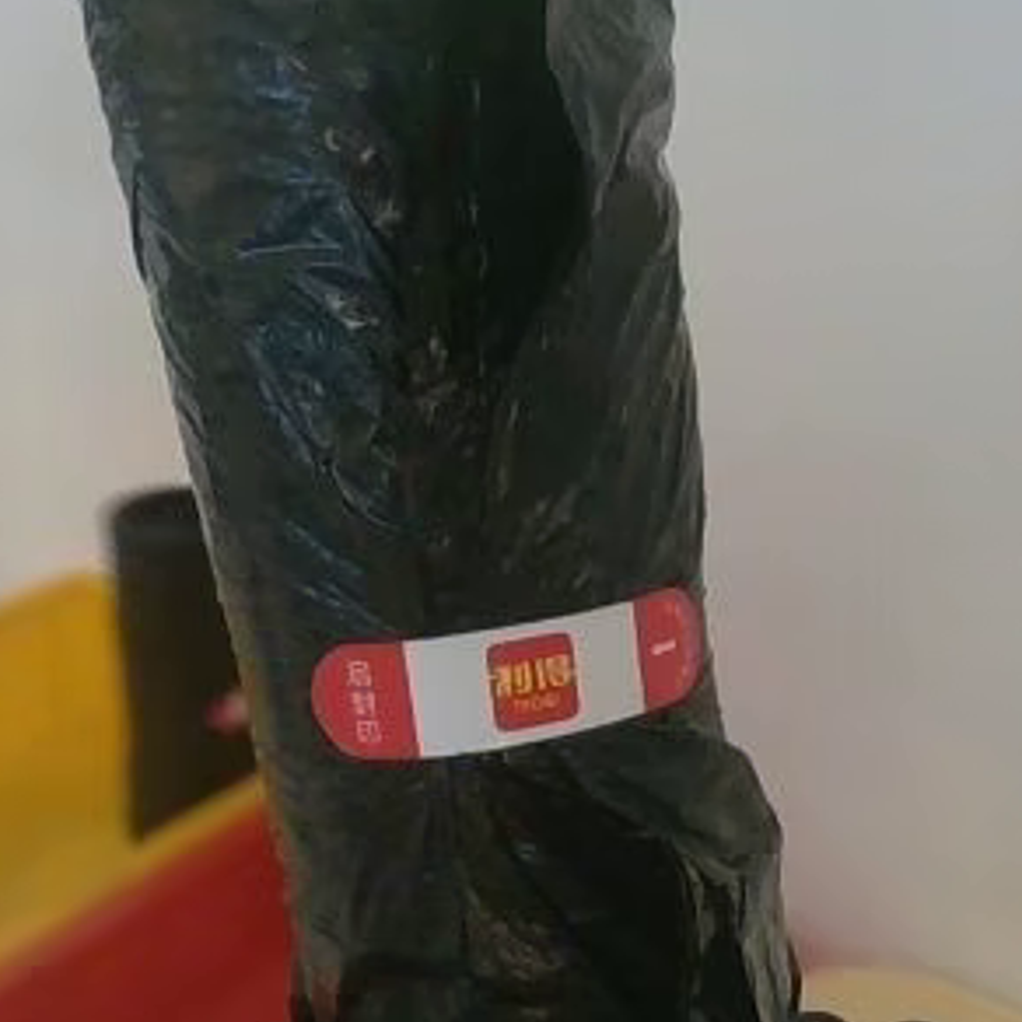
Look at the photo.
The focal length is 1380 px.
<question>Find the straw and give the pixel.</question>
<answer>Not in frame.</answer>
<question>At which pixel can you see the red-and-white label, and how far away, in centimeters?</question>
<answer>512,677, 11.5 cm</answer>
